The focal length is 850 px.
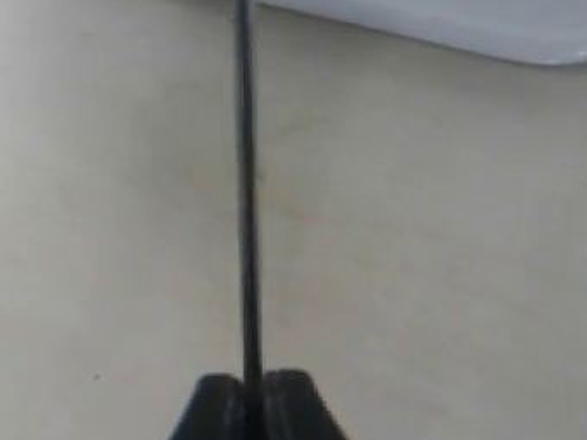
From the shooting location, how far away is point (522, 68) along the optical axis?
0.647 feet

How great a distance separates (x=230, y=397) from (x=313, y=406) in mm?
11

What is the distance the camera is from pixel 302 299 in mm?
212

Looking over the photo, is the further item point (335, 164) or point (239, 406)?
point (335, 164)

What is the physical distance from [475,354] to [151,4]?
0.12 m

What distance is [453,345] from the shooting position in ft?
0.67

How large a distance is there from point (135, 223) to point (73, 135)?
0.03 metres

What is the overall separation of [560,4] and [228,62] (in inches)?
3.06

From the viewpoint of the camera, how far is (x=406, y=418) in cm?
20.9

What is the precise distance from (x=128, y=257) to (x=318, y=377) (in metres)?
0.06

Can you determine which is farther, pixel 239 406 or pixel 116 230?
pixel 116 230

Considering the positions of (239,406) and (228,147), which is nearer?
(239,406)

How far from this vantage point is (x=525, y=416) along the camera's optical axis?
20.3 cm

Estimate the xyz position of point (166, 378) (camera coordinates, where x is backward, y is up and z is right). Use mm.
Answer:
(-222, -42, -33)

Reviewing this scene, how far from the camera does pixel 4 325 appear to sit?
23.0 centimetres

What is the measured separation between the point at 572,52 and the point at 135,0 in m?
0.11

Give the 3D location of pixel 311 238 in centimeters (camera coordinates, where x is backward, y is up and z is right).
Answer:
(-21.1, -0.5, 0.4)

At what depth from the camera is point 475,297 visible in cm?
20.4

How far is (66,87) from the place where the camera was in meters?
0.22

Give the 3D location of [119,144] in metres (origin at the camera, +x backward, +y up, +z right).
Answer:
(-0.219, 0.020, -0.045)

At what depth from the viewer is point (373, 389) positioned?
21.0cm
